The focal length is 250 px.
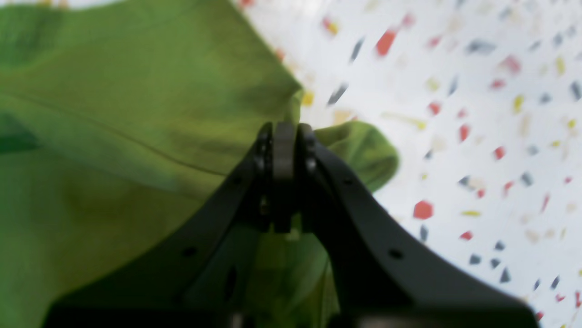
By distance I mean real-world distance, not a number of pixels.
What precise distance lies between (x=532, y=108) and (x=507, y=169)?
44mm

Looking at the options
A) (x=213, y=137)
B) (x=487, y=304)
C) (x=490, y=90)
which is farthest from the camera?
(x=490, y=90)

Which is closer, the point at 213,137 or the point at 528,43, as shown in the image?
the point at 213,137

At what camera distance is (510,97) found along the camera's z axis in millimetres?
156

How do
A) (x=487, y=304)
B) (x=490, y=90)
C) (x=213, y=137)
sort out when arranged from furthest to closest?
(x=490, y=90), (x=213, y=137), (x=487, y=304)

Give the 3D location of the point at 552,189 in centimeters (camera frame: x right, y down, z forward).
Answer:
(17.0, 1.6, 16.0)

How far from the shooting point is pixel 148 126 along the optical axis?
11.9cm

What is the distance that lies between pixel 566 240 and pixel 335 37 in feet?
0.66

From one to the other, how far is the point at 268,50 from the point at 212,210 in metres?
0.09

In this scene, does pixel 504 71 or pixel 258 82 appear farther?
pixel 504 71

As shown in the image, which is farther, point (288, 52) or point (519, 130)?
point (519, 130)

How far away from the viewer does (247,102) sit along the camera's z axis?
126 millimetres

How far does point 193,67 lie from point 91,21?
0.154ft

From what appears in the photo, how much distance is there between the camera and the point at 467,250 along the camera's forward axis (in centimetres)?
15.0

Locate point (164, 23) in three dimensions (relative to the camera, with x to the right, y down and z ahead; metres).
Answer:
(-0.060, -0.067, 0.117)

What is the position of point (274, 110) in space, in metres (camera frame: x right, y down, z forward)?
(-0.008, -0.028, 0.128)

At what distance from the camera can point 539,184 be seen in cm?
15.8

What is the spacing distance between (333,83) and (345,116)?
0.063 feet

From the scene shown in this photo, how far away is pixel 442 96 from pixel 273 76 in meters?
0.10

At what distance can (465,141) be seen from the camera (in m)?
0.15

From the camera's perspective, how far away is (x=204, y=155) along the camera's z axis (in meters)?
0.12

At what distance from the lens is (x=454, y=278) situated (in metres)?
0.05

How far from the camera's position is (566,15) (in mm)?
165
